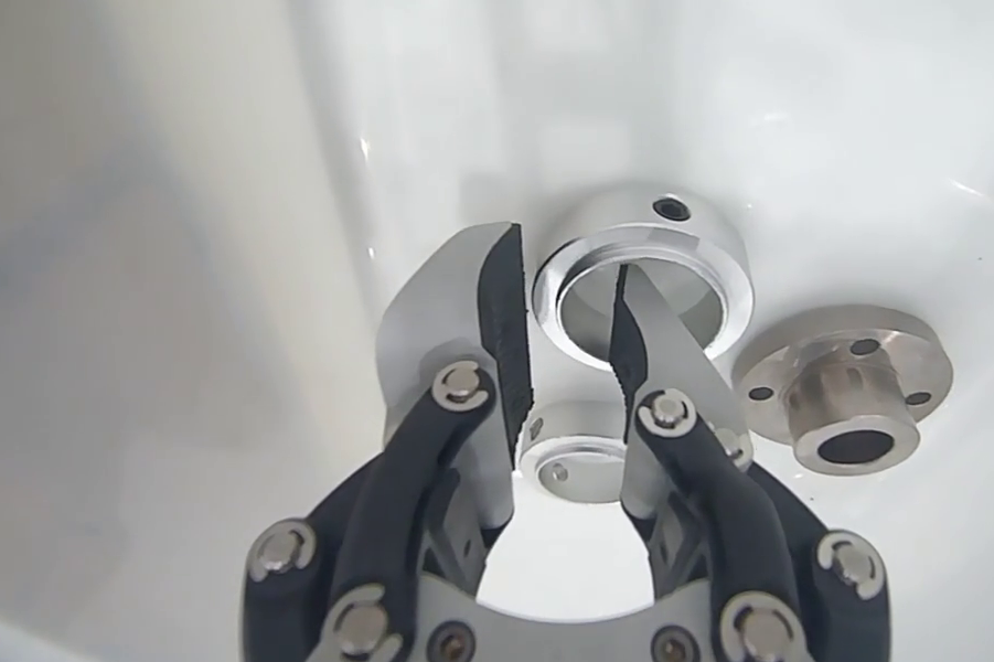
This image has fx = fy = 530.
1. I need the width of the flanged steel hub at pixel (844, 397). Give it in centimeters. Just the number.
4.4
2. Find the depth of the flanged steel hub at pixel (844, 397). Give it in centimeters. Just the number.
12.7
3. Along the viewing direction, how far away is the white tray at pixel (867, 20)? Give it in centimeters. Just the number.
8.7
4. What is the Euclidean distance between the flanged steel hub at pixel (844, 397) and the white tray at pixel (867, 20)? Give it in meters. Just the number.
0.084
